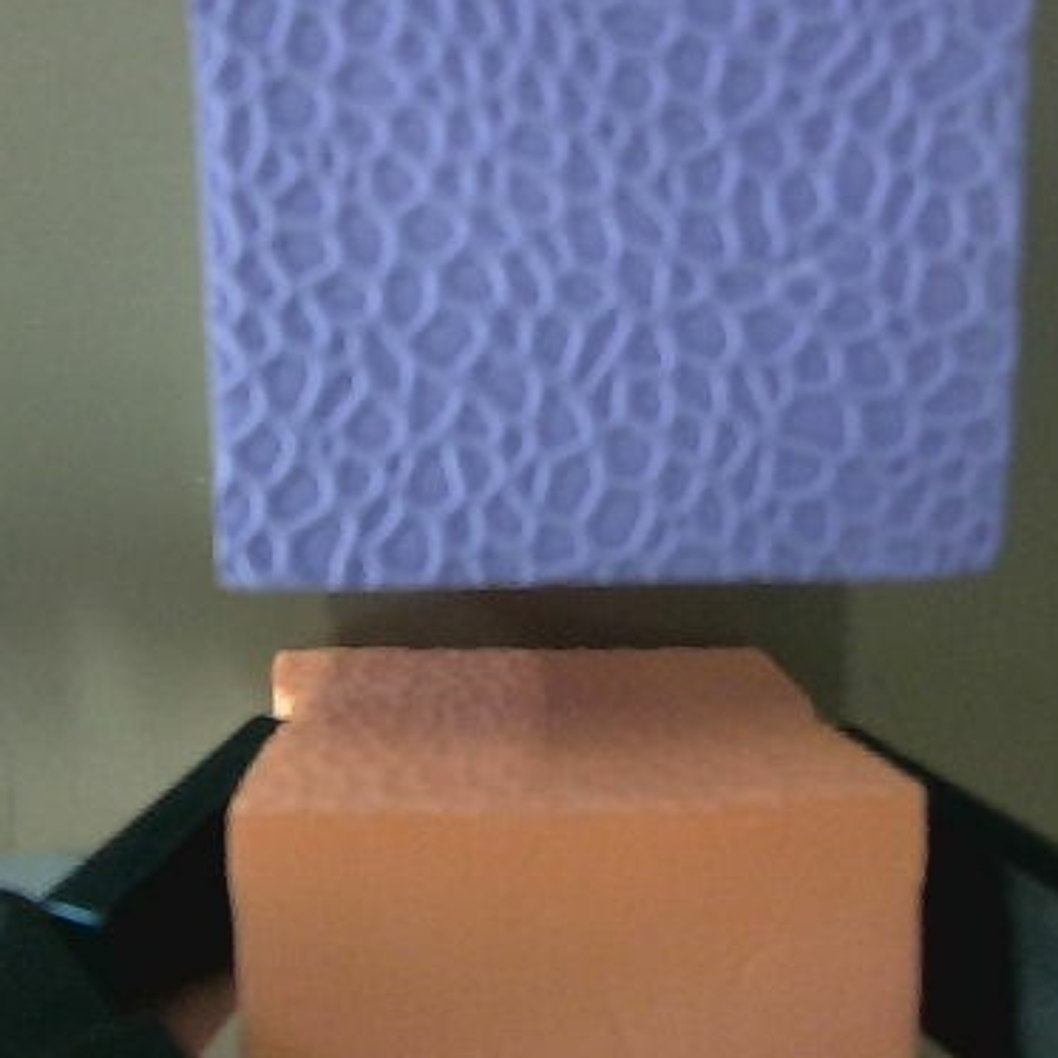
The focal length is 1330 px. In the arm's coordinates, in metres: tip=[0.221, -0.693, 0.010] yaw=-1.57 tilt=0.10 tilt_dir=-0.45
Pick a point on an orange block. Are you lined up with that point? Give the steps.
Orange block: at (534, 875)
Where the gripper would land: (549, 740)
Offset right in the image ≈ -0.006 m
Offset up in the image ≈ 0.006 m (measured in the arm's xy plane; from this camera angle, the point appears below the landing spot)
Image right, in the arm's axes = (cos(yaw), sin(yaw)) = (cos(-1.57), sin(-1.57)) = (0.001, -1.000)
Image up, in the arm's axes = (-sin(yaw), cos(yaw)) = (1.000, 0.001)
Move = offset right × image right + offset up × image up = -0.006 × (0.001, -1.000) + 0.006 × (1.000, 0.001) = (0.006, 0.006) m
New position = tip + move = (0.221, -0.693) + (0.006, 0.006) = (0.227, -0.687) m
Length of the move = √(0.006² + 0.006²) = 0.008 m
Lined up (within 0.02 m)? 0.008 < 0.02, so yes
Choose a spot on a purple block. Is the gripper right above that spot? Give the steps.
Purple block: at (611, 60)
Where the gripper would land: (549, 740)
Offset right in the image ≈ 0.000 m
Offset up in the image ≈ 0.071 m
Image right, in the arm's axes = (cos(yaw), sin(yaw)) = (cos(-1.57), sin(-1.57)) = (0.001, -1.000)
Image up, in the arm's axes = (-sin(yaw), cos(yaw)) = (1.000, 0.001)
Move = offset right × image right + offset up × image up = 0.000 × (0.001, -1.000) + 0.071 × (1.000, 0.001) = (0.071, 0.000) m
New position = tip + move = (0.221, -0.693) + (0.071, 0.000) = (0.292, -0.693) m
Length of the move = √(0.071² + 0.000²) = 0.071 m
Lined up (within 0.02 m)? 0.071 ≥ 0.02, so no
